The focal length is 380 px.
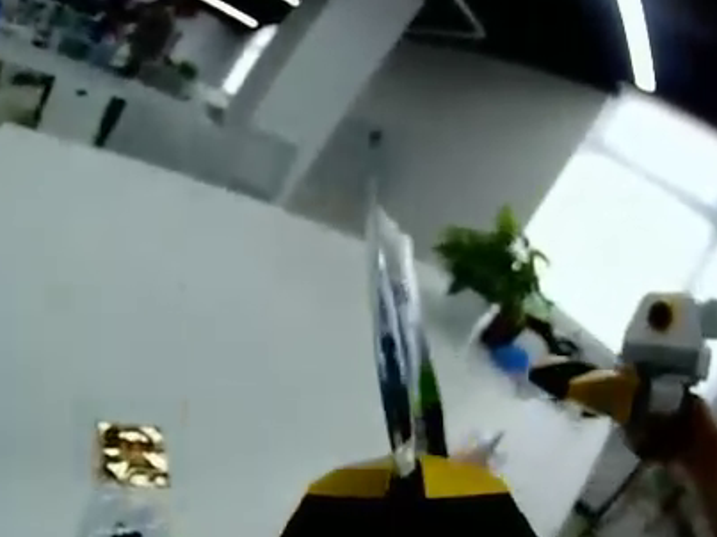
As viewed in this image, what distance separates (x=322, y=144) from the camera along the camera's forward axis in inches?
116.72

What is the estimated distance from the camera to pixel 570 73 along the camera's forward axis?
2.36 meters

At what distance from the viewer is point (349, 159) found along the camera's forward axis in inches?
132.07

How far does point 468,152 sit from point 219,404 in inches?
110.44

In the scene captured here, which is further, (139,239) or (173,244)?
(173,244)

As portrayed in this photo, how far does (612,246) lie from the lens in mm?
2057

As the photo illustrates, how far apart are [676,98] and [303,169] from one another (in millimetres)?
3013

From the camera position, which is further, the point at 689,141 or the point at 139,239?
the point at 689,141

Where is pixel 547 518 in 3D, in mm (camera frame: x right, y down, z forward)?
(277, 374, 424)

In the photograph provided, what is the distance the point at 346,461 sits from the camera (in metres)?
0.38

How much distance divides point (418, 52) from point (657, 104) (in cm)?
219.7

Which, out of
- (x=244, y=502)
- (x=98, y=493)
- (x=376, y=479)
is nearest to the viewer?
(x=376, y=479)

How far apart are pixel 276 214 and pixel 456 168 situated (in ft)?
6.74

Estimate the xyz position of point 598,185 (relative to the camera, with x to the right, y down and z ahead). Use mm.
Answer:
(1619, -599, 2165)

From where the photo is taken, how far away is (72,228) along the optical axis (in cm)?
44.9

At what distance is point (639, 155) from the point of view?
6.545 feet

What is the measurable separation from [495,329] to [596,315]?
4.633 ft

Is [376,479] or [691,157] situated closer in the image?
[376,479]

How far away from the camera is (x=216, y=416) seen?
1.103 ft

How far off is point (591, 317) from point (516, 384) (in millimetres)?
1572

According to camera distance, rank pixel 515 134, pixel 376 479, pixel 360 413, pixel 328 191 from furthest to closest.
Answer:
1. pixel 328 191
2. pixel 515 134
3. pixel 360 413
4. pixel 376 479

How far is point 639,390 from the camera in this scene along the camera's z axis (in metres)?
0.16

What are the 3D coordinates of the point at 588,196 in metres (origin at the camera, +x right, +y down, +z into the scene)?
(1.544, -0.520, 2.203)
